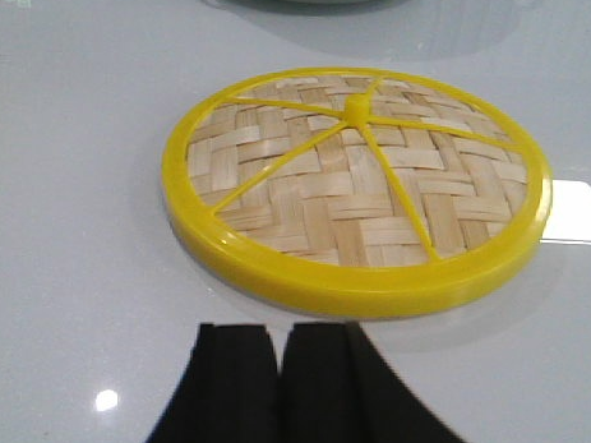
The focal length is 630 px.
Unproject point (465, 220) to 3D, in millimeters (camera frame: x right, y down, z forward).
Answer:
(84, -1, 317)

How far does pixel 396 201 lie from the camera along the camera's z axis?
31.7cm

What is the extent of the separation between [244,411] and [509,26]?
55.0 cm

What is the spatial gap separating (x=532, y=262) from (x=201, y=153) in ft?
0.618

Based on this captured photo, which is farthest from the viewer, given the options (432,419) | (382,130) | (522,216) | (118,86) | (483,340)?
(118,86)

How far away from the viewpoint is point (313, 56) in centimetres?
50.6

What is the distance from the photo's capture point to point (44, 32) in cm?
52.5

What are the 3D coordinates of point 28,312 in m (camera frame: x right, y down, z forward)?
(-0.125, 0.042, 0.294)

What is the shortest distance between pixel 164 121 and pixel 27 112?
3.73 inches

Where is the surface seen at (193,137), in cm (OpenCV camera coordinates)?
(-6.1, -5.0, 37.2)

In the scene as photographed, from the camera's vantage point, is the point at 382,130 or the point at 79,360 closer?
the point at 79,360

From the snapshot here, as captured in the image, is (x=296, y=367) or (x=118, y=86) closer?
(x=296, y=367)

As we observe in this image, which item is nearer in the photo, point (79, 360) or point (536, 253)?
point (79, 360)

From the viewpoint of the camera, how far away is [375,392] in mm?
92

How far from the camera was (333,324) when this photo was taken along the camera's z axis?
11.4 cm

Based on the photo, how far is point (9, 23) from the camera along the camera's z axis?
536mm

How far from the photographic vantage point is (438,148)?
1.139 feet

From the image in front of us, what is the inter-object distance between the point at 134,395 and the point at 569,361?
0.189 metres

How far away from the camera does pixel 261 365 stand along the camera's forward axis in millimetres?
99

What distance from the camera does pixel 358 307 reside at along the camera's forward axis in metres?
0.292

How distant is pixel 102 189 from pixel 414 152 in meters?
0.180

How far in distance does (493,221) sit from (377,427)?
255 mm

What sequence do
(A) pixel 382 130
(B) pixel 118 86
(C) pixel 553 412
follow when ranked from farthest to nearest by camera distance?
(B) pixel 118 86
(A) pixel 382 130
(C) pixel 553 412
